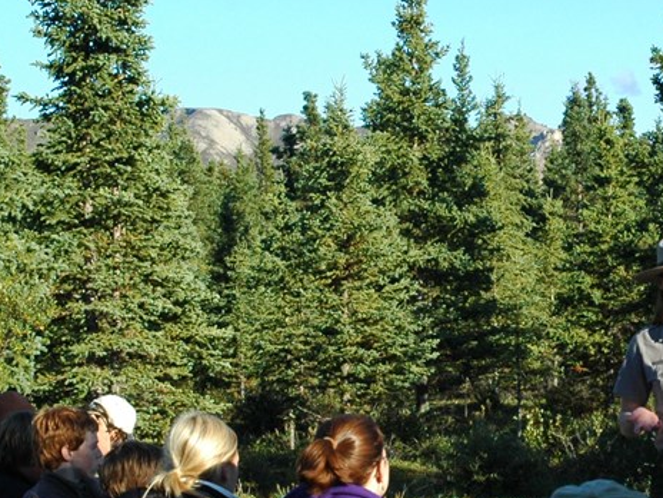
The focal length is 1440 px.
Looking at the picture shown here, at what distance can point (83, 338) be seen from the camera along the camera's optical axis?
947 inches

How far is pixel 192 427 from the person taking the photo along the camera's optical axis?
4612mm

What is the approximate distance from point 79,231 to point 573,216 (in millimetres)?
31175

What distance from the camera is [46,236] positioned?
24052 mm

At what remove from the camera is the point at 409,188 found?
3578 cm

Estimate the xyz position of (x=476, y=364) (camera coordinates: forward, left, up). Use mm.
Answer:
(32801, -3315, -2627)

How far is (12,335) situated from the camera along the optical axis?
17476 millimetres

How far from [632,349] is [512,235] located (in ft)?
101

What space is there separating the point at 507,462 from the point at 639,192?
13687mm

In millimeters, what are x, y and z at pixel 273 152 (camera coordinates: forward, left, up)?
(67170, 2560, 4367)

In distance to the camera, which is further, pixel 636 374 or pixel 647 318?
pixel 647 318

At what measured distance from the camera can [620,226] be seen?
28477 millimetres

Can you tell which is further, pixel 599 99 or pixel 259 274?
pixel 599 99

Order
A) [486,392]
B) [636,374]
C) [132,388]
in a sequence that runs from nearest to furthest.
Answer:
[636,374]
[132,388]
[486,392]

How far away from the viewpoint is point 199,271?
32.6 m

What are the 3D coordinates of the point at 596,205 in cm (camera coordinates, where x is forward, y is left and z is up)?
(3533, -655, 110)

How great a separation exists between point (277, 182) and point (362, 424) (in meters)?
42.9

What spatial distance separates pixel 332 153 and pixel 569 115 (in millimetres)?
39147

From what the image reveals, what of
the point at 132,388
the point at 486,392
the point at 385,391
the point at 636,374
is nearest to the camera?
the point at 636,374

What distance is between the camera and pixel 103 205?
24.2 m

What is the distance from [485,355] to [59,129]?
12.0 m

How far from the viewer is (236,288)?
1515 inches

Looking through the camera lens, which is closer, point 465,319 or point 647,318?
point 647,318
